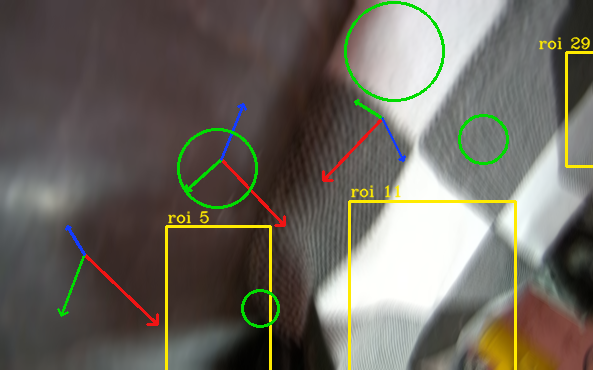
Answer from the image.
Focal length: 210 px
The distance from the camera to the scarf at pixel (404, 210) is 85 millimeters.
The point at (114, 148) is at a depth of 46 millimeters.
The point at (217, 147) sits 57 millimeters from the camera.
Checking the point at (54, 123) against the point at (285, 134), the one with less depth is the point at (54, 123).
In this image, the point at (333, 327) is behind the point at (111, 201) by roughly 47 millimeters.
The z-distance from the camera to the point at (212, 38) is 47 millimeters.
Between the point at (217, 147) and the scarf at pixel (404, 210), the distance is 73 millimeters.
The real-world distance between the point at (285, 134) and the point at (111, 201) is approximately 47 millimeters.
